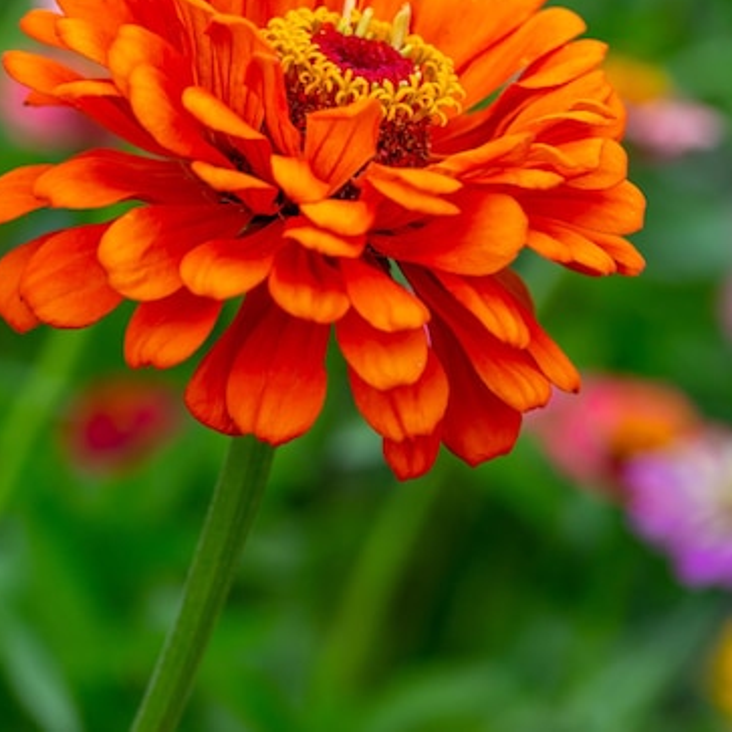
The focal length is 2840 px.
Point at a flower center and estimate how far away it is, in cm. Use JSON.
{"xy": [368, 71], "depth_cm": 42.3}
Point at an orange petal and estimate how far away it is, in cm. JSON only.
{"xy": [109, 180], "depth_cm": 39.6}
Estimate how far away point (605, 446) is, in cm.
68.5
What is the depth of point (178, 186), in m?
0.406
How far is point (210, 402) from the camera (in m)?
0.381
